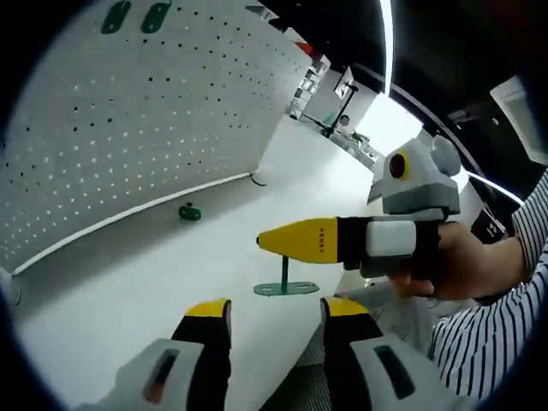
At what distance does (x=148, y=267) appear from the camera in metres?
0.21

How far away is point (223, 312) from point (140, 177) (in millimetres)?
266

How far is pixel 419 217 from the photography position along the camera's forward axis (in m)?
0.09

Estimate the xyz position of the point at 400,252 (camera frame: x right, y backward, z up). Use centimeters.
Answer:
(6.9, -8.1, -2.1)

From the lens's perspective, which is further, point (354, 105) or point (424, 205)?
point (354, 105)

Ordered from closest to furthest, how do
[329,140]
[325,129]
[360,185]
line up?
1. [360,185]
2. [329,140]
3. [325,129]

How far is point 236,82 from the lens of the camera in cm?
24.7

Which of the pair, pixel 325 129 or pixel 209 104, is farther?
pixel 325 129

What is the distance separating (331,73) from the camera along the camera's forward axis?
4114 mm

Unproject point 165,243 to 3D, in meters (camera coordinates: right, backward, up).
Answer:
(-0.180, -0.256, -0.049)

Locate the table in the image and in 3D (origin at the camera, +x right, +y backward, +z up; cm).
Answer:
(128,291), at (-20.4, -17.2, -10.8)

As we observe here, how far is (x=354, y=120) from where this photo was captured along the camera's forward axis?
464.4cm

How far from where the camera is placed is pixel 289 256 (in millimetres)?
99

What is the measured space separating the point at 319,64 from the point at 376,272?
5020 millimetres

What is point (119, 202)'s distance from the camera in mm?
219

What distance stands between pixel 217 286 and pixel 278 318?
0.11m

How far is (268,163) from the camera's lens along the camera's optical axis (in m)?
0.63

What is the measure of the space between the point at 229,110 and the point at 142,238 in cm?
27.0
